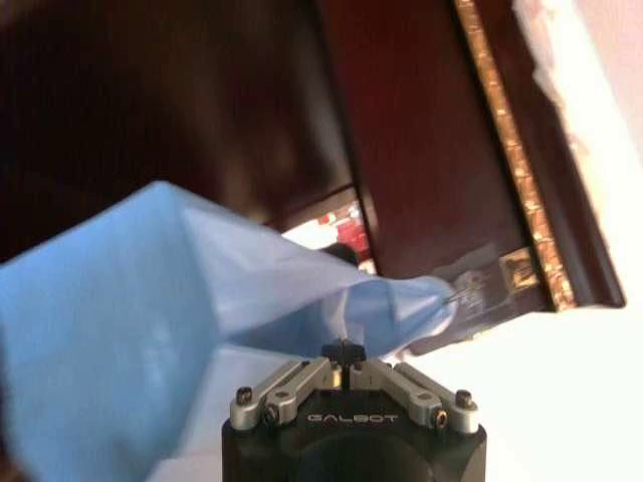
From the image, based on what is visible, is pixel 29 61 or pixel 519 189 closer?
pixel 519 189

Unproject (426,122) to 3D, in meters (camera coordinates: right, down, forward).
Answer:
(0.104, -0.094, 0.334)

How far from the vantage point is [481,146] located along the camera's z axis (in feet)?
1.055

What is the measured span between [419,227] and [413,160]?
52 millimetres

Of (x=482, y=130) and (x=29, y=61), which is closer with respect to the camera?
(x=482, y=130)

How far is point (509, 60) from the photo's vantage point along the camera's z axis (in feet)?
1.034

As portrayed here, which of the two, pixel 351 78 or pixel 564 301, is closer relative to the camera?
pixel 564 301

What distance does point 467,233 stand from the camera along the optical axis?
32.0 centimetres

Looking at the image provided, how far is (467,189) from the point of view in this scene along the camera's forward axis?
32.2 cm

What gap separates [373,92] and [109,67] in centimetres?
31.1

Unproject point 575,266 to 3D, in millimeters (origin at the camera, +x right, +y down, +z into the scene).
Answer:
(216, 15, 280)

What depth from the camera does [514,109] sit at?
0.311 meters

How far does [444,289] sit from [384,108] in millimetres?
151

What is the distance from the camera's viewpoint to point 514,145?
30.2 cm

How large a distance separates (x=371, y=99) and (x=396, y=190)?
78mm

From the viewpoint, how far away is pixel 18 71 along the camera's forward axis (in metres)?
0.393

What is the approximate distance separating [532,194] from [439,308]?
0.116 metres

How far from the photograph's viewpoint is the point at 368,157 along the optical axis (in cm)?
34.0

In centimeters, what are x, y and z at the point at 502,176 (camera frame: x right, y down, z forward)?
(17.2, -4.9, 31.5)

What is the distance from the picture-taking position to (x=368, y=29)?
35.1 centimetres

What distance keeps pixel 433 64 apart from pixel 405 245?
0.145 meters
